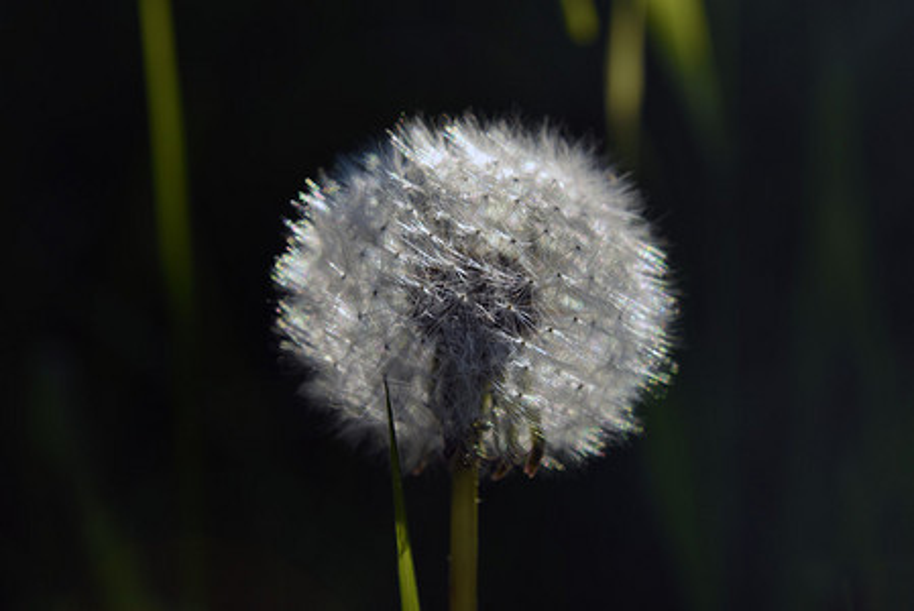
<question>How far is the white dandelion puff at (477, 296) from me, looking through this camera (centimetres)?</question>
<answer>11.1 cm</answer>
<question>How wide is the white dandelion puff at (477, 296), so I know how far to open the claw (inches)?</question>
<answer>1.7 in</answer>
